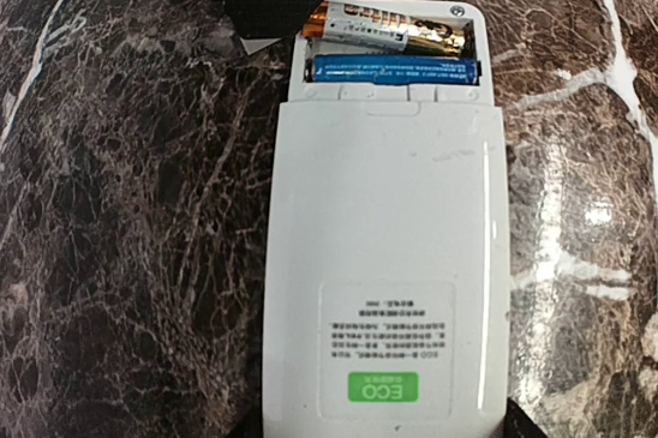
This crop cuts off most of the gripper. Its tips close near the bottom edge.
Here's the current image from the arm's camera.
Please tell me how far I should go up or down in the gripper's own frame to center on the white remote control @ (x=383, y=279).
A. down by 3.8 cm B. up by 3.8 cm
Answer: B.
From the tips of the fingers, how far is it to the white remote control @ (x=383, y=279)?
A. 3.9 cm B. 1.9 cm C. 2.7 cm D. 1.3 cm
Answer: A.
